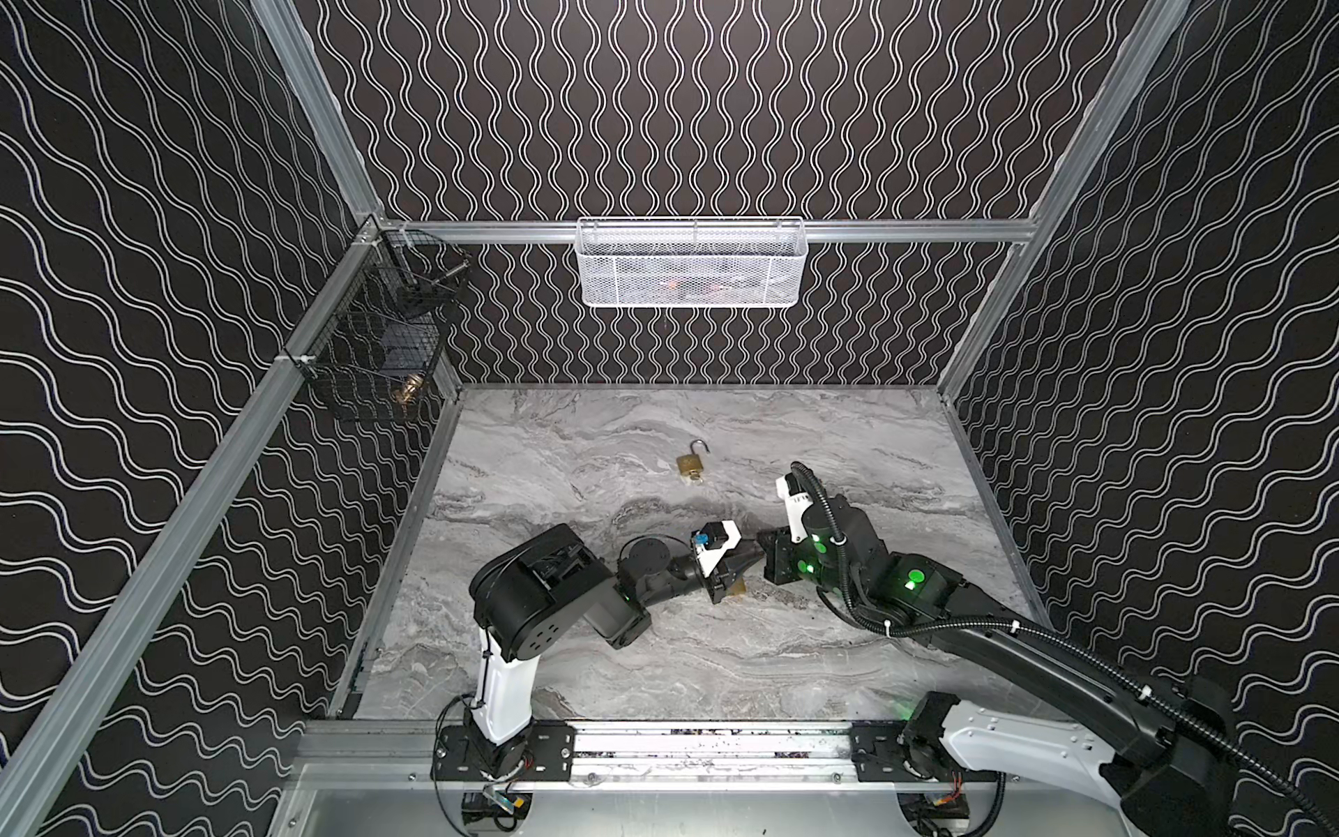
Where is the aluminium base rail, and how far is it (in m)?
(612, 762), 0.759 m
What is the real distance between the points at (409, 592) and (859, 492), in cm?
86.8
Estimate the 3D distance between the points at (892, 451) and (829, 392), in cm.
20.6
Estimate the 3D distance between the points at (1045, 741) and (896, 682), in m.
0.297
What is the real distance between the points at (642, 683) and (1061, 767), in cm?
53.6
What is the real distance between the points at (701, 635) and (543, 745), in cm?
28.8
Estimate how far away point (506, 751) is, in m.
0.652
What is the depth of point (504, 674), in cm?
55.0
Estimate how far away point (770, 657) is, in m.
0.853
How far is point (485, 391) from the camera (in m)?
1.224
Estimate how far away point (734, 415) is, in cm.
117.9
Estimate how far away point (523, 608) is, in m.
0.501
